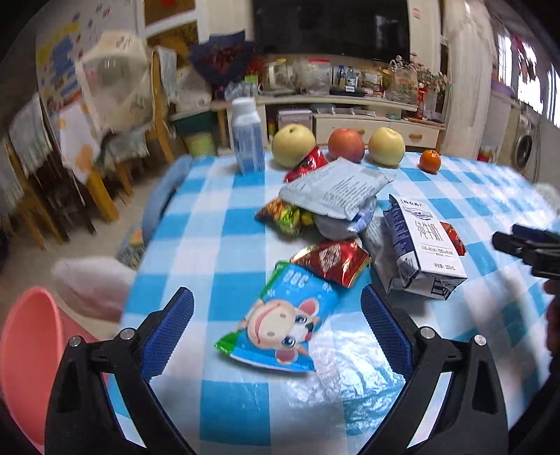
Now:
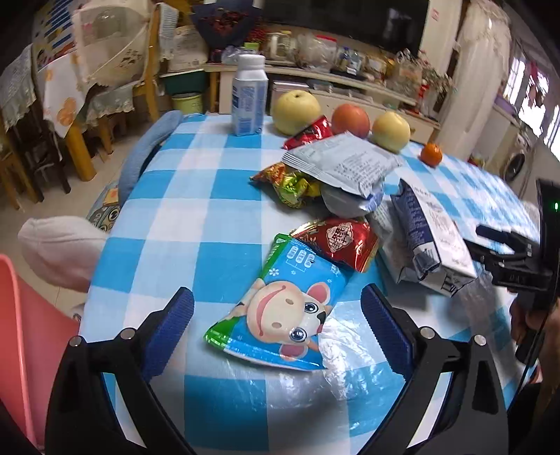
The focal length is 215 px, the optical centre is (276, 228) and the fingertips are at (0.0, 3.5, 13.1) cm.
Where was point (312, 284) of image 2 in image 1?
[304, 300]
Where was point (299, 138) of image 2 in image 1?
[297, 170]
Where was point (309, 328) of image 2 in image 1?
[298, 335]
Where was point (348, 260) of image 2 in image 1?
[337, 278]
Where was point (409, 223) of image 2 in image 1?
[394, 237]
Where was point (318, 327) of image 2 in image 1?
[307, 335]
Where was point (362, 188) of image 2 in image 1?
[347, 212]
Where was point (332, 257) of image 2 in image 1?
[325, 276]
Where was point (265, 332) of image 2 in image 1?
[262, 340]
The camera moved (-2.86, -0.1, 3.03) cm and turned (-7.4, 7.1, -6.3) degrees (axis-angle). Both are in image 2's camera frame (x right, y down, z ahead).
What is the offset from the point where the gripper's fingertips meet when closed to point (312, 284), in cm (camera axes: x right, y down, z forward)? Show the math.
In image 1: (304, 300)
Lens distortion: small
Corrected for the turn = (304, 300) rotated by (7.4, -7.1, 6.3) degrees = (270, 271)
Disparity in x = 270 - 312 = -42 px
Pixels from centre = 270 - 276 = -6 px
Depth = (focal length * move right - pixels from centre * move ahead) / disparity = (215 * (-2.86) - (-6) * 3.03) / (-42) = (-614.9 - (-18.18)) / (-42) = -596.72 / (-42) = 14.2 cm
Right of the camera ~ 2.5 cm
Down from the camera ~ 3.8 cm
Offset = (right, down, depth) - fingertips = (2.5, 3.8, 14.2) - (0.0, 3.5, 13.1) = (2.5, 0.3, 1.1) cm
Between the fingers? maybe
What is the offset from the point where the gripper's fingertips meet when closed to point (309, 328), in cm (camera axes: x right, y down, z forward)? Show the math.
In image 1: (298, 335)
Lens distortion: small
Corrected for the turn = (298, 335) rotated by (7.4, -7.1, 6.3) degrees = (261, 302)
Disparity in x = 261 - 309 = -48 px
Pixels from centre = 261 - 276 = -15 px
Depth = (focal length * move right - pixels from centre * move ahead) / disparity = (215 * (-2.86) - (-15) * 3.03) / (-48) = (-614.9 - (-45.45)) / (-48) = -569.45 / (-48) = 11.9 cm
Right of the camera ~ 2.0 cm
Down from the camera ~ 6.0 cm
Offset = (right, down, depth) - fingertips = (2.0, 6.0, 11.9) - (0.0, 3.5, 13.1) = (2.0, 2.5, -1.2) cm
Between the fingers? no
